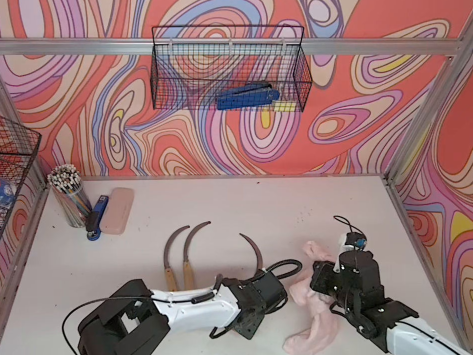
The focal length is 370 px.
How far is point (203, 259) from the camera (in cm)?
102.0
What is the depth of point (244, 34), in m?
0.922
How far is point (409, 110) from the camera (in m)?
1.082
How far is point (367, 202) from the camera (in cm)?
116.1
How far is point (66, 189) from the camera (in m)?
0.974
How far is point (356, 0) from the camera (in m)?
0.859
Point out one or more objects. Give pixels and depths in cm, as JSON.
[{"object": "pink rag", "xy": [322, 334], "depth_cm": 82.3}, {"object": "cup of pencils", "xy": [65, 182], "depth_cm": 96.6}, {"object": "blue stapler", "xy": [102, 201], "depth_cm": 111.2}, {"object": "pink case", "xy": [117, 211], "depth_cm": 109.8}, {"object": "yellow item in basket", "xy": [288, 107], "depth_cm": 86.3}, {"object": "blue tool in basket", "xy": [253, 95], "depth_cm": 92.4}]
